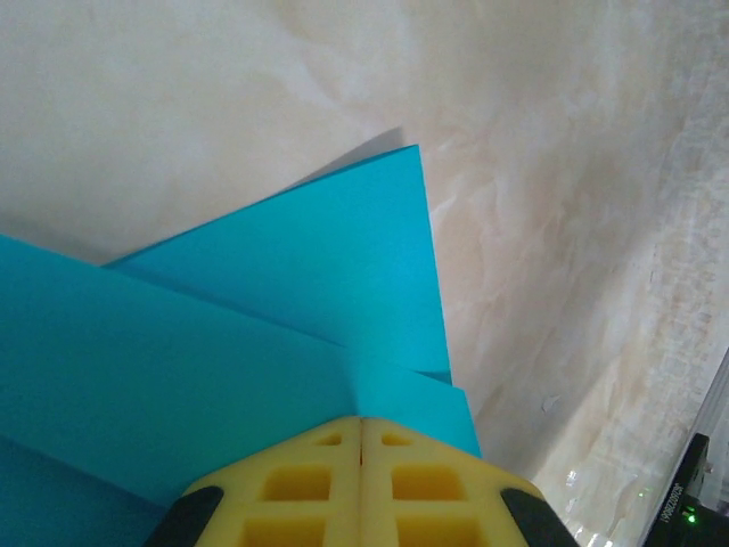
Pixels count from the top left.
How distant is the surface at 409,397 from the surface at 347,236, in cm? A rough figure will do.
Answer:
Estimated: 4 cm.
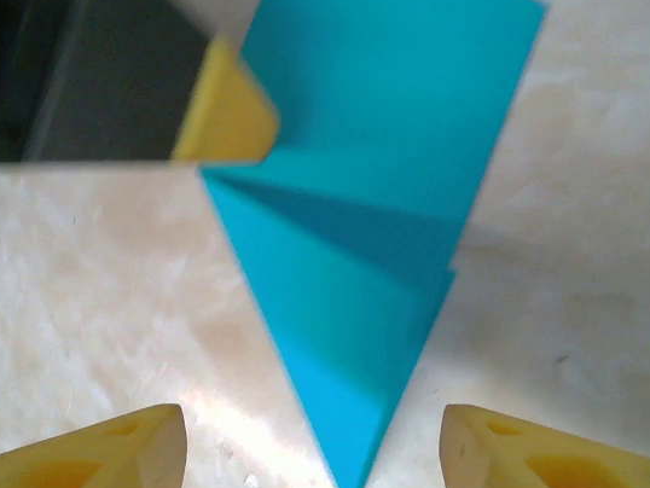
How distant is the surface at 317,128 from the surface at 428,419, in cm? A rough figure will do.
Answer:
Estimated: 11 cm.
